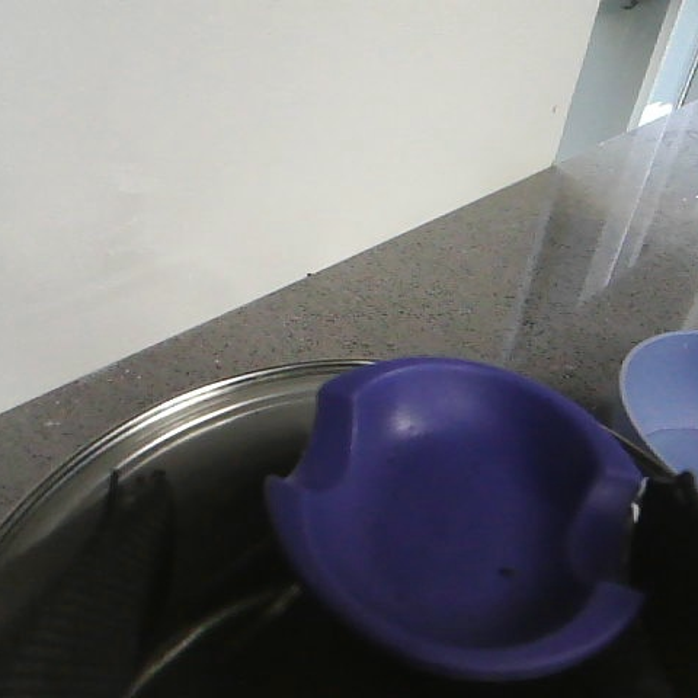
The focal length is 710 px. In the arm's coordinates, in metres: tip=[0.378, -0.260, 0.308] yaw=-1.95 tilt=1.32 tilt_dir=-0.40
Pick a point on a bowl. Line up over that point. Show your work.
Bowl: at (450, 512)
Spot straight below the gripper: (406, 532)
Gap right in the picture ≈ 0.008 m
Gap up in the picture ≈ 0.005 m
Picture right, in the arm's axes = (cos(yaw), sin(yaw)) = (cos(-1.95), sin(-1.95)) = (-0.370, -0.929)
Picture up, in the arm's axes = (-sin(yaw), cos(yaw)) = (0.929, -0.370)
Move = gap right × picture right + gap up × picture up = 0.008 × (-0.370, -0.929) + 0.005 × (0.929, -0.370) = (0.002, -0.009) m
New position = tip + move = (0.378, -0.260) + (0.002, -0.009) = (0.380, -0.269) m
Length of the move = √(0.002² + (-0.009)²) = 0.009 m
Lined up to begin with (within 0.02 m)? 0.009 < 0.02, so yes
